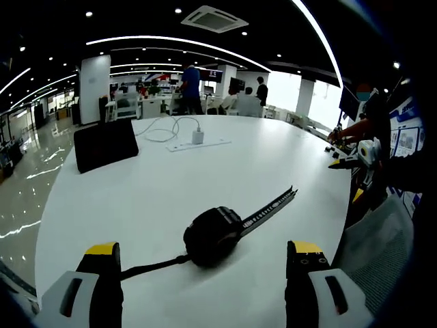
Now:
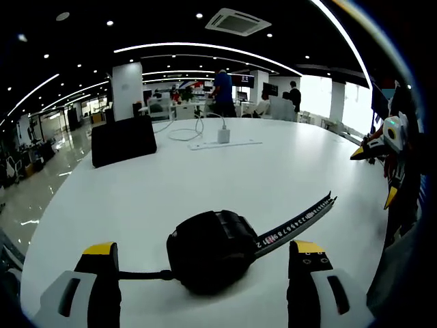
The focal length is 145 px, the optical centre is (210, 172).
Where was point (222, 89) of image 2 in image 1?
[189, 84]
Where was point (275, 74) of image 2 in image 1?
[243, 69]
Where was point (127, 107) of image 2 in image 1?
[93, 102]
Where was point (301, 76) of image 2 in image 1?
[270, 72]
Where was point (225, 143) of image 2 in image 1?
[199, 144]
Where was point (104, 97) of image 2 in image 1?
[71, 91]
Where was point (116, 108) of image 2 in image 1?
[82, 103]
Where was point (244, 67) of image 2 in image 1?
[213, 61]
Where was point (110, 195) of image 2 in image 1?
[106, 200]
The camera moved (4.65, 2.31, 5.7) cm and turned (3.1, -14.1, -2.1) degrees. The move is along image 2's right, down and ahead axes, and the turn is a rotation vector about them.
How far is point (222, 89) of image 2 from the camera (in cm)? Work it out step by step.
Match in image 1: (189, 84)
Lens distortion: too large to triangulate
Estimated depth ≈ 263.5 cm
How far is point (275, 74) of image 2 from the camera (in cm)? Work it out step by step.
Match in image 1: (243, 69)
Lens distortion: too large to triangulate
Estimated depth ≈ 518.5 cm
